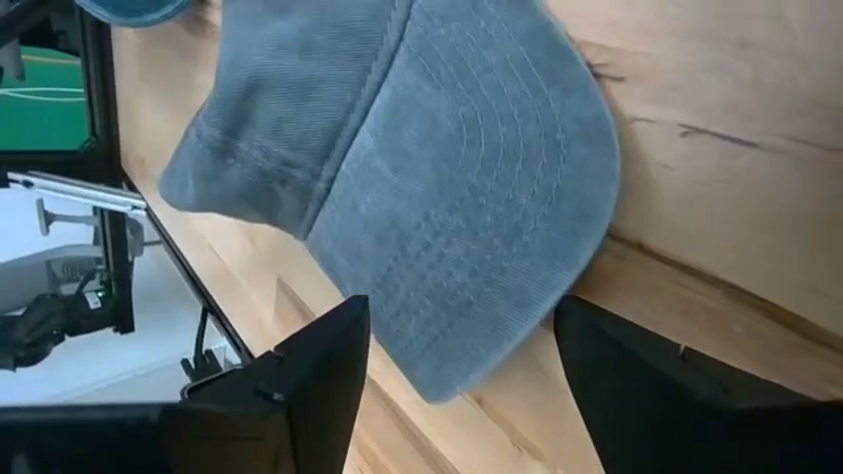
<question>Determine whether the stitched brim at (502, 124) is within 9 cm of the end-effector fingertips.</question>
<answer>Yes</answer>
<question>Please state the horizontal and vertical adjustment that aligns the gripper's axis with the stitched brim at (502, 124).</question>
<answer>Right: 1.1 cm / up: 4.3 cm</answer>
